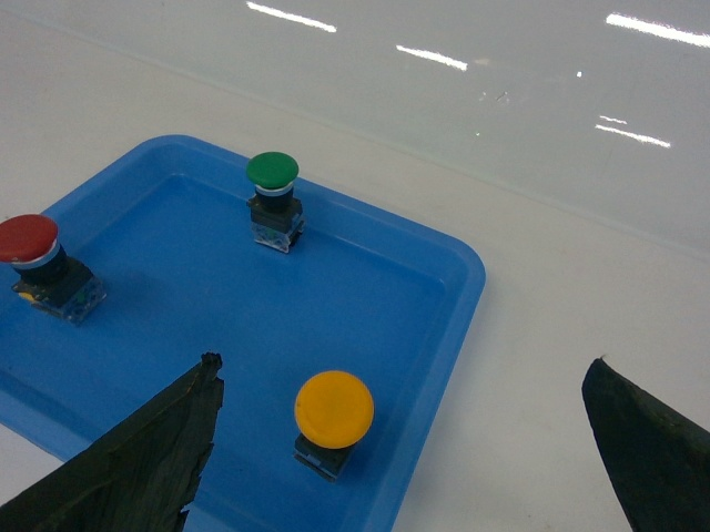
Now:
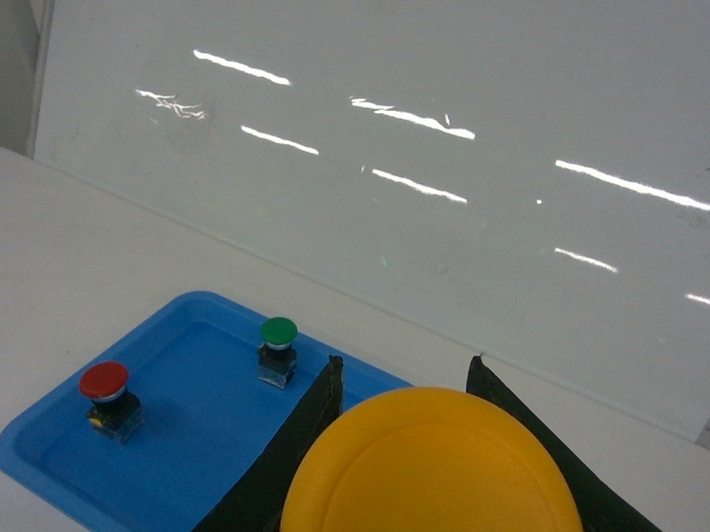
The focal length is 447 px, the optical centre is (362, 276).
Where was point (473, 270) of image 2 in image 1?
[540, 91]
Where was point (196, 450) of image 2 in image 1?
[175, 331]
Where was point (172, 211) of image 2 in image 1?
[140, 49]
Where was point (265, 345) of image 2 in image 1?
[256, 192]
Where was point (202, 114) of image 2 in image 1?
out of view
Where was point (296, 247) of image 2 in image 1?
[300, 82]
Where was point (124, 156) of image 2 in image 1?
out of view
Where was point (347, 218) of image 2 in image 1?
[364, 31]
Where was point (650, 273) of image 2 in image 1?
out of view
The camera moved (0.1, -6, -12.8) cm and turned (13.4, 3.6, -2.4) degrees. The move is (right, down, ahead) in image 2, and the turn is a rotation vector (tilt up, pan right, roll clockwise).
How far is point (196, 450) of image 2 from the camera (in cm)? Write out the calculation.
Match in image 1: (175, 331)
Lens distortion: small
Corrected for the turn = (175, 331) rotated by (-13.4, -3.6, 2.4) degrees = (124, 436)
Disparity in x = 124 - 196 = -72 px
Pixels from centre = 124 - 362 = -238 px
Depth = (focal length * move right - pixels from centre * move ahead) / disparity = (447 * 0.1 - (-238) * (-12.8)) / (-72) = (44.7 - 3046.4) / (-72) = -3001.7 / (-72) = 41.7 cm
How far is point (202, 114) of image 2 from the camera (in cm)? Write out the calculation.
Match in image 1: out of view, so can't triangulate
Estimated depth: about 68.3 cm
